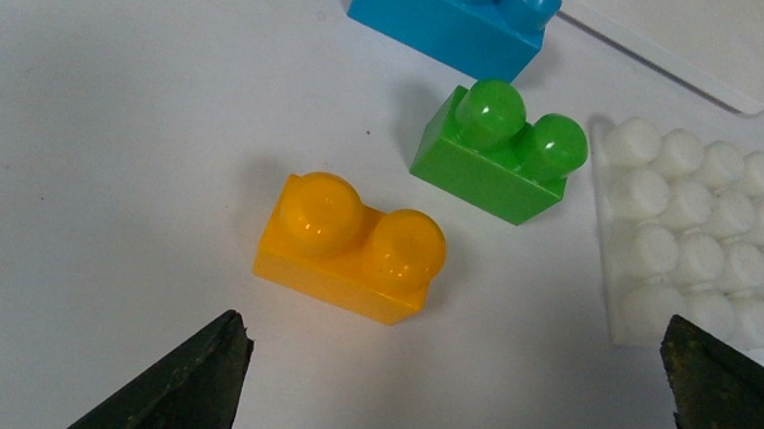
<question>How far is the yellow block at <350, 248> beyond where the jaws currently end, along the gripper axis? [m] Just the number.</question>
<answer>0.071</answer>
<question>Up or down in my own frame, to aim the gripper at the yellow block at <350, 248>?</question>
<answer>down</answer>
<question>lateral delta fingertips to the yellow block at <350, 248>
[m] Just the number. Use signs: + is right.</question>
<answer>-0.028</answer>
